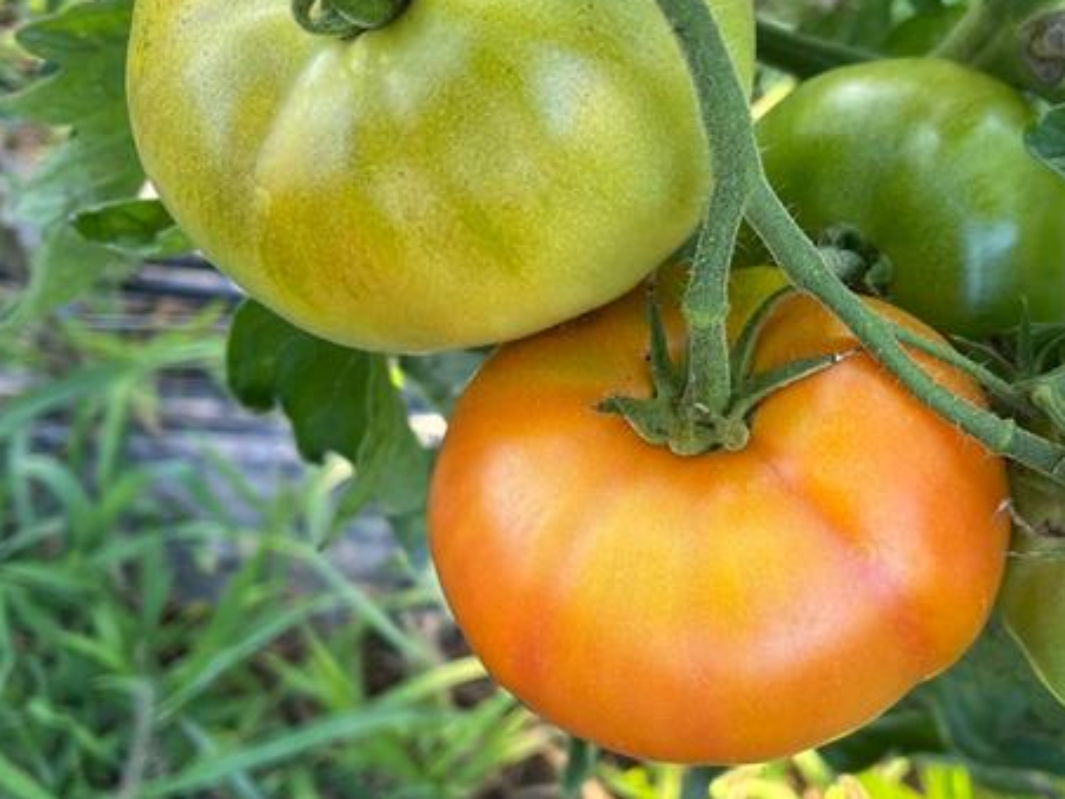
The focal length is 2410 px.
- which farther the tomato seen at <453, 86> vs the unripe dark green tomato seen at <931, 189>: unripe dark green tomato
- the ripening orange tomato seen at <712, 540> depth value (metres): 0.33
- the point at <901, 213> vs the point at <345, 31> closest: point at <345, 31>
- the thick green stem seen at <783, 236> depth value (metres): 0.31
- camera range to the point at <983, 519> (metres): 0.34
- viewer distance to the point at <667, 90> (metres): 0.31
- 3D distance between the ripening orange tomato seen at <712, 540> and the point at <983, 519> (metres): 0.04
